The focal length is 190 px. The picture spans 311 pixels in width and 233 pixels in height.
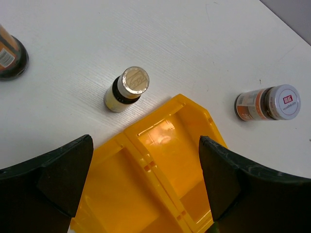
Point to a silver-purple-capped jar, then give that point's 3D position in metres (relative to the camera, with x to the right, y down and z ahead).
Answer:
[270,103], at (0.201, -0.026, 0.322)

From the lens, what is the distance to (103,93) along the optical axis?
0.321 metres

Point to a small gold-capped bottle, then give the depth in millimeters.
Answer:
(127, 88), 181 millimeters

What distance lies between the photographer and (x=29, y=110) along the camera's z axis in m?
0.286

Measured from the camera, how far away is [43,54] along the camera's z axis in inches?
11.64

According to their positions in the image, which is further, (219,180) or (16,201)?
(219,180)

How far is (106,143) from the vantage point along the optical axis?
288mm

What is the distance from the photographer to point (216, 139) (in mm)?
299

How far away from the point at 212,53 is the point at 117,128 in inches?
9.69

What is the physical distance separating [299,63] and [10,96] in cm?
61.4

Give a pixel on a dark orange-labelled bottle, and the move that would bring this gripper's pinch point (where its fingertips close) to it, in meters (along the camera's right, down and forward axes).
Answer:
(9,55), offset (-0.170, -0.094, 0.084)

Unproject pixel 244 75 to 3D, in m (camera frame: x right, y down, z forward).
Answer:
(0.201, -0.094, 0.413)

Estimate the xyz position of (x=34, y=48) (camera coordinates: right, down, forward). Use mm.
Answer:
(-182, -108, 292)

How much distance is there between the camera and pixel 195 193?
1.117 ft

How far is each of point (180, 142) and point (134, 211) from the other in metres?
0.144

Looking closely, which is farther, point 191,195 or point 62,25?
point 191,195

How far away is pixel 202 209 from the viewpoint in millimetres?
296

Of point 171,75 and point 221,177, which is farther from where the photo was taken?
point 171,75

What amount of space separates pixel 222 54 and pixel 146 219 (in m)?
0.355

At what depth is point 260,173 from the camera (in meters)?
0.073
